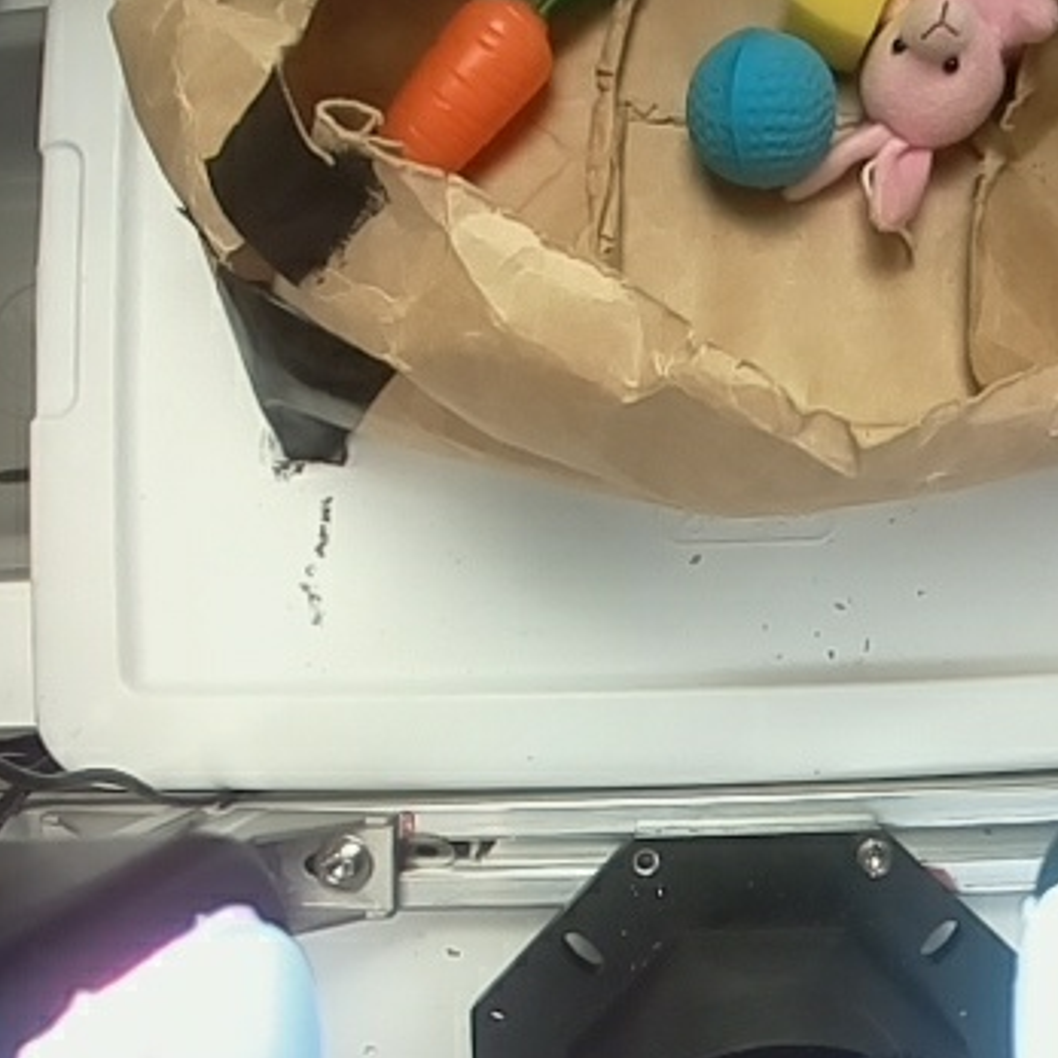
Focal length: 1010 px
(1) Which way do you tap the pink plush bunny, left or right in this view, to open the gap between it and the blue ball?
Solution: right
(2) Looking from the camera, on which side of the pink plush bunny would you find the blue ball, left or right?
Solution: left
